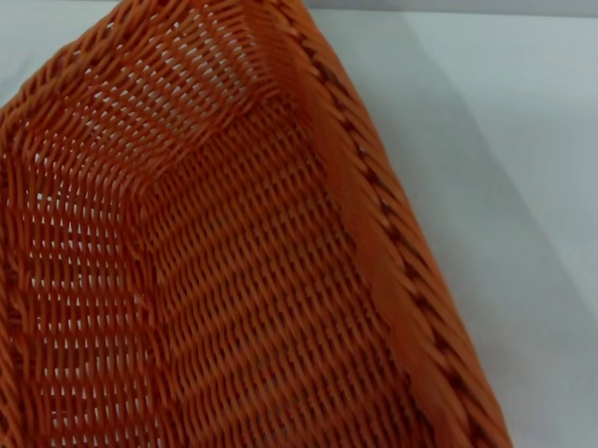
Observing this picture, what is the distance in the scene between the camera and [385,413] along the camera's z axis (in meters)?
0.250

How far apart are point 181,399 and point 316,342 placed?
8.2 cm

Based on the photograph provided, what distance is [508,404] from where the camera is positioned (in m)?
0.234

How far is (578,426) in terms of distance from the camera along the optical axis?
0.724ft

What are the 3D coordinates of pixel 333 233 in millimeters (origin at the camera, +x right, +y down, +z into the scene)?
(14, 4, 295)

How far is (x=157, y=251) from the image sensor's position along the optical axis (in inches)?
13.73

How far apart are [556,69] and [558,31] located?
2.1cm

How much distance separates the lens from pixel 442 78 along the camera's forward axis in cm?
29.9

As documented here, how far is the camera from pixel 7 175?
0.306 metres

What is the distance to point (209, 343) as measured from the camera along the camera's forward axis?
31.0cm

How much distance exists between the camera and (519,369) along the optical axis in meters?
0.237

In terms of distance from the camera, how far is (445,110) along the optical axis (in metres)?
0.293

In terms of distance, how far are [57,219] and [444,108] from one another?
22.0cm

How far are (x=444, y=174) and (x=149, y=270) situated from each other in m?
0.183

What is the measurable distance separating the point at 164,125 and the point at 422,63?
159 mm

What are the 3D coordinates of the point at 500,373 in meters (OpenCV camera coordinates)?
(0.082, 0.063, 0.240)

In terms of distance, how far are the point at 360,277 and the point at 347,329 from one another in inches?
1.01

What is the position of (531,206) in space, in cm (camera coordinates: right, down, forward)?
(10.2, -0.8, 25.7)
